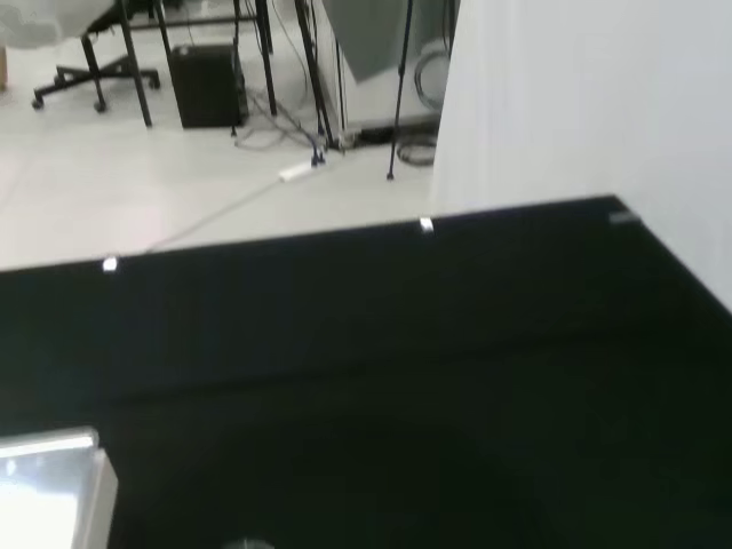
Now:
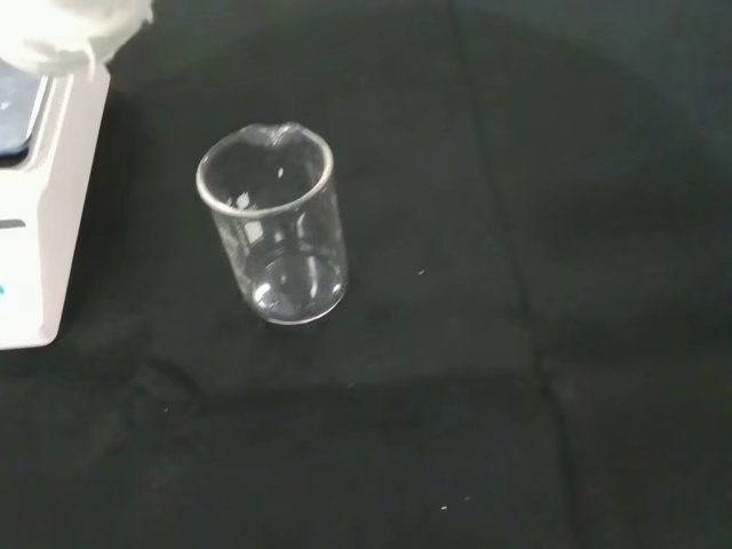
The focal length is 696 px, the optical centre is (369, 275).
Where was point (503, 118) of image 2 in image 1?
[407, 506]
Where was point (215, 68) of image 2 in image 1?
[195, 473]
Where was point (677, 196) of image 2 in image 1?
out of view
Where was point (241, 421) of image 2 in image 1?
out of view
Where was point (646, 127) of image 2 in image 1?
[507, 511]
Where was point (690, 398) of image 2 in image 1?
out of view
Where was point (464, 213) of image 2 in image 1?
out of view
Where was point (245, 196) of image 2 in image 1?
out of view
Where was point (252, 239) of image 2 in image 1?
out of view
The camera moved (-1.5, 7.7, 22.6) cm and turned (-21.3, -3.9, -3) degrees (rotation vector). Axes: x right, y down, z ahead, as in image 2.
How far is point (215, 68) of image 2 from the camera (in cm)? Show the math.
Match in image 1: (195, 473)
Lens distortion: small
With the camera's turn undone = (195, 473) rotated by (21.3, 3.9, 3) degrees = (247, 200)
Disparity in y = 200 − 68 = 132 px
Pixels from centre = 200 − 275 = -75 px
Depth = (focal length × move down − pixels from centre × move ahead) ÷ disparity = (696 × 7.7 − (-75) × 22.6) ÷ 132 = (5359.2 − (-1695)) ÷ 132 = 7054.2 ÷ 132 = 53.4 cm
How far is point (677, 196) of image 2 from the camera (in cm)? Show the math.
Match in image 1: out of view, so can't triangulate
Depth ≈ 44.8 cm
